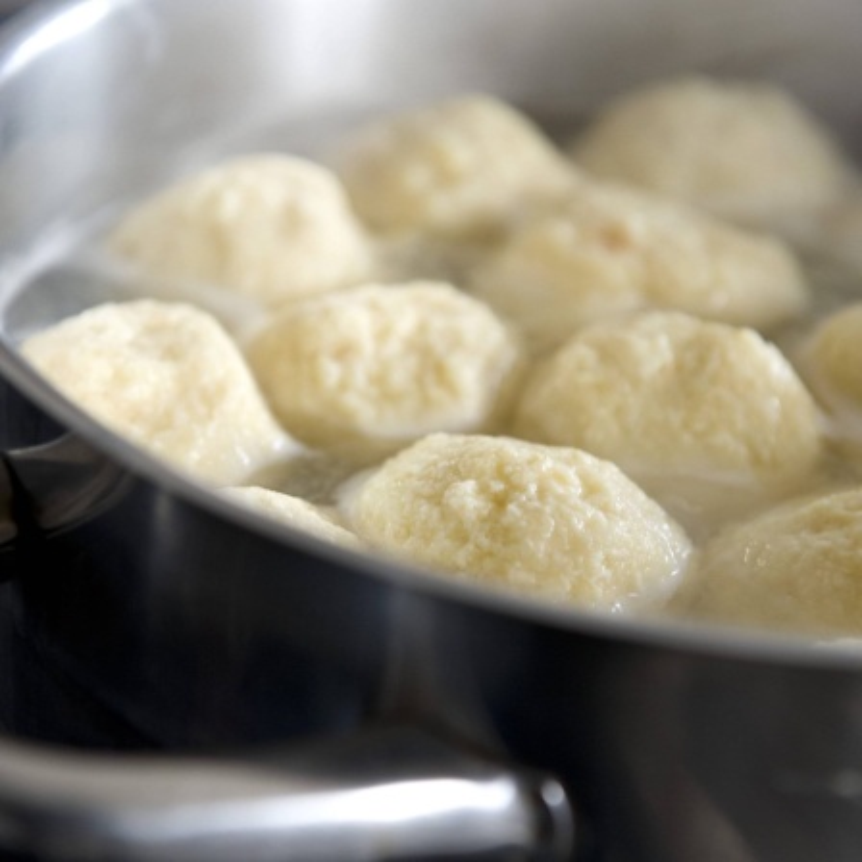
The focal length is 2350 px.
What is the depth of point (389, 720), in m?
0.309
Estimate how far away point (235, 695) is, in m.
0.327
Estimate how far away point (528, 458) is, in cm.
37.2
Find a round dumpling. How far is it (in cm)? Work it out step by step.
Pixel: (522, 520)
Opposite edges: (353, 489), (687, 555)
Size in the image = √((687 - 353)² + (555 - 489)²) = 340 px
Actual size ≈ 5.3 cm
Distance = focal length · actual size / size in the image = 2350 · 5.3 / 340 = 36.6 cm
